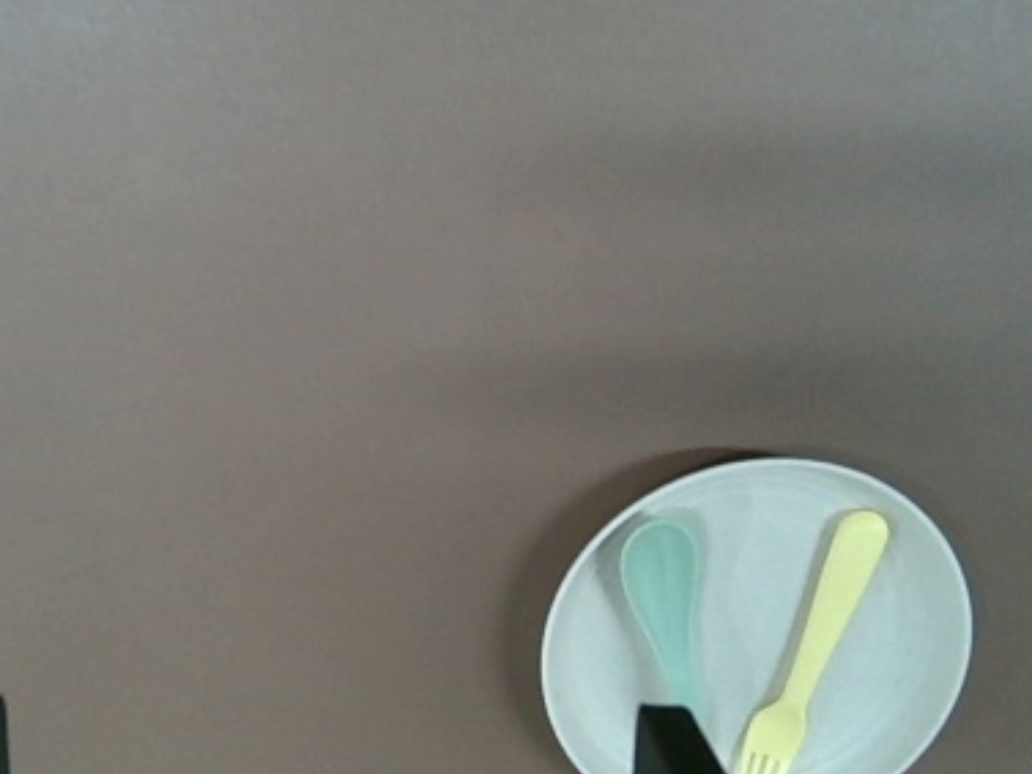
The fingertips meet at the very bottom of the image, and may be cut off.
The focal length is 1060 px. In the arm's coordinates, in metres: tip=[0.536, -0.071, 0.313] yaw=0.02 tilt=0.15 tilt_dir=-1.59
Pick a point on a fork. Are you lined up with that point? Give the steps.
Fork: pixel (773, 742)
Spot straight below the gripper: (369, 337)
Offset right in the picture ~ 0.194 m
Offset up in the picture ~ -0.207 m
Picture right, in the arm's axes = (cos(yaw), sin(yaw)) = (cos(0.02), sin(0.02)) = (1.000, 0.020)
Picture up, in the arm's axes = (-sin(yaw), cos(yaw)) = (-0.020, 1.000)
Move = offset right * picture right + offset up * picture up = 0.194 * (1.000, 0.020) + (-0.207) * (-0.020, 1.000) = (0.198, -0.203) m
Target = tip + move = (0.536, -0.071) + (0.198, -0.203) = (0.734, -0.274) m
Distance to move = sqrt(0.198**2 + (-0.203)**2) = 0.284 m
Lined up (within 0.02 m)? 0.284 >= 0.02, so no
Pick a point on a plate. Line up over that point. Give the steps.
Plate: pixel (759, 515)
Spot straight below the gripper: (369, 337)
Offset right in the picture ~ 0.180 m
Offset up in the picture ~ -0.089 m
Picture right, in the arm's axes = (cos(yaw), sin(yaw)) = (cos(0.02), sin(0.02)) = (1.000, 0.020)
Picture up, in the arm's axes = (-sin(yaw), cos(yaw)) = (-0.020, 1.000)
Move = offset right * picture right + offset up * picture up = 0.180 * (1.000, 0.020) + (-0.089) * (-0.020, 1.000) = (0.182, -0.085) m
Target = tip + move = (0.536, -0.071) + (0.182, -0.085) = (0.718, -0.156) m
Distance to move = sqrt(0.182**2 + (-0.085)**2) = 0.201 m
Lined up before moving (within 0.02 m)? 0.201 >= 0.02, so no
